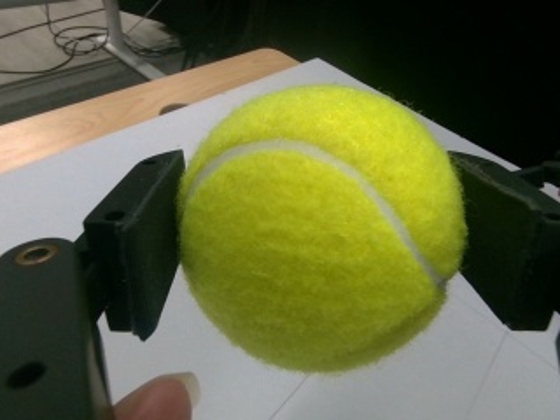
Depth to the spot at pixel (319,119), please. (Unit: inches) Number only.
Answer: 3.2
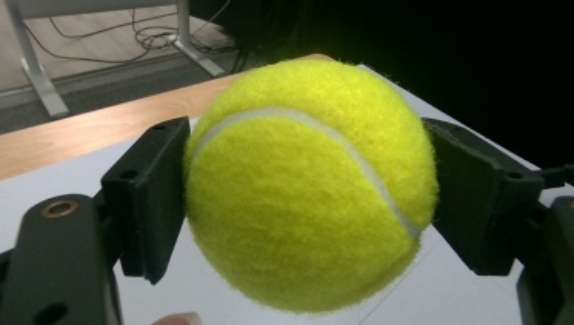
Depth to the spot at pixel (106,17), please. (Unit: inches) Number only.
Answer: 83.8
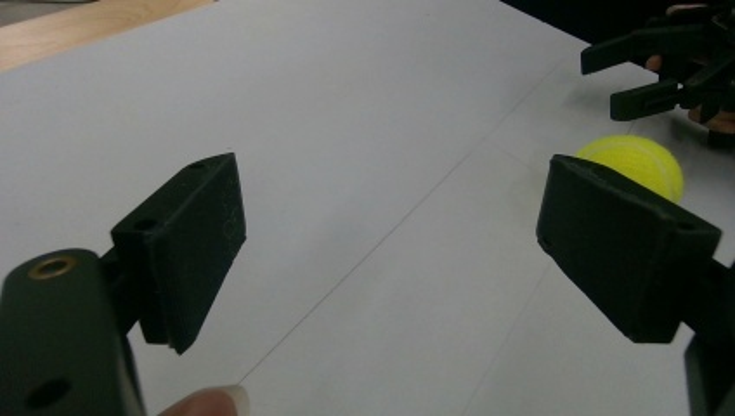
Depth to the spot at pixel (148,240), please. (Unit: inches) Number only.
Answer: 2.6
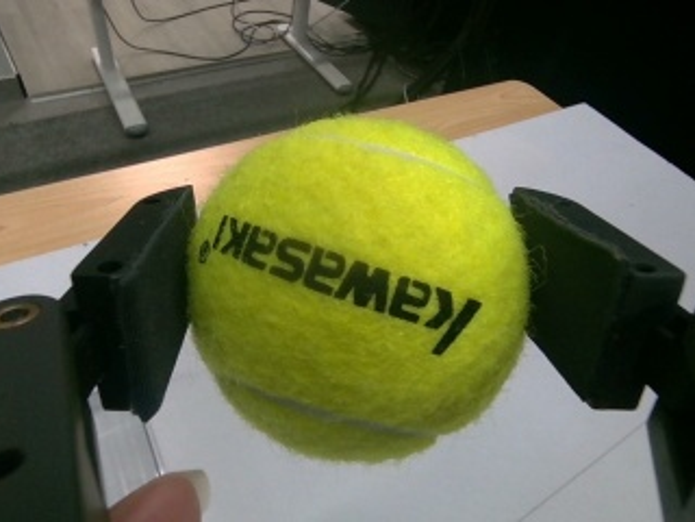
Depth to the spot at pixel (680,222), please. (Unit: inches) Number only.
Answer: 19.2
